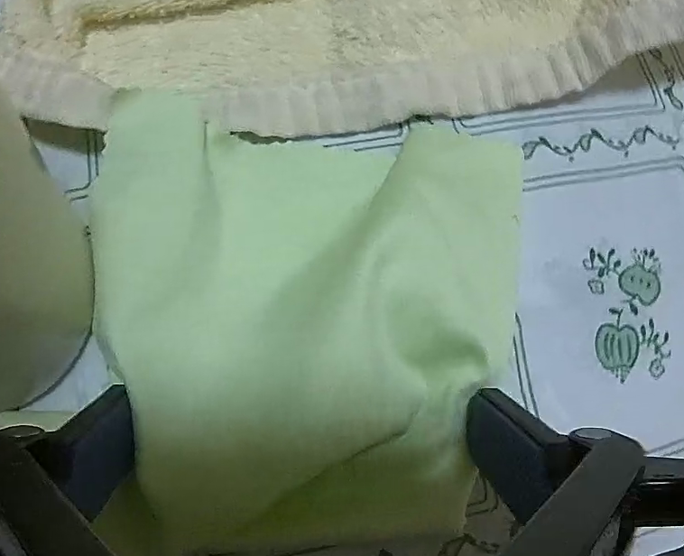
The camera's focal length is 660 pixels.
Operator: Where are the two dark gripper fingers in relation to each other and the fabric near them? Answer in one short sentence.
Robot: The fingers are on opposite sides of the fabric, one at its left and one at its right.
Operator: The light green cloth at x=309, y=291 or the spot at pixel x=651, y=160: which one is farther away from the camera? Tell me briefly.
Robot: The spot at pixel x=651, y=160 lies farther out.
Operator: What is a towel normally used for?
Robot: A towel is normally used for drying things or wiping them.
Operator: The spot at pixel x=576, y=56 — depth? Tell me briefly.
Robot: The camera is 179 millimetres from the spot at pixel x=576, y=56.
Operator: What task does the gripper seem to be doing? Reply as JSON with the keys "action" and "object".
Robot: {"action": "grasping or handling", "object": "light green cloth"}
